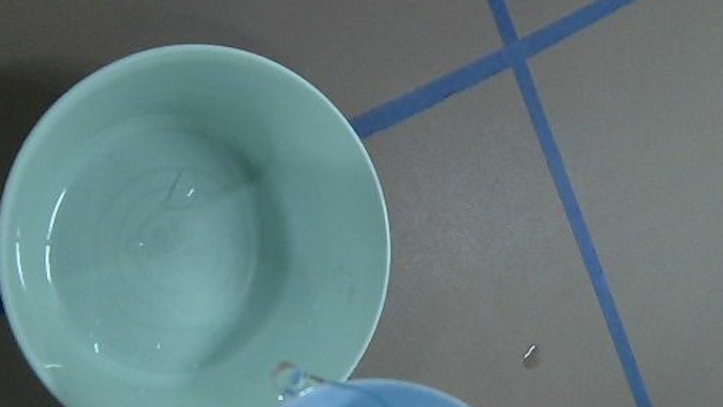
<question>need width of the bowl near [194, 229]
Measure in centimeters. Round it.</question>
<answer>12 cm</answer>
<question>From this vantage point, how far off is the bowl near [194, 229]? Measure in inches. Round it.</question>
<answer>9 in</answer>
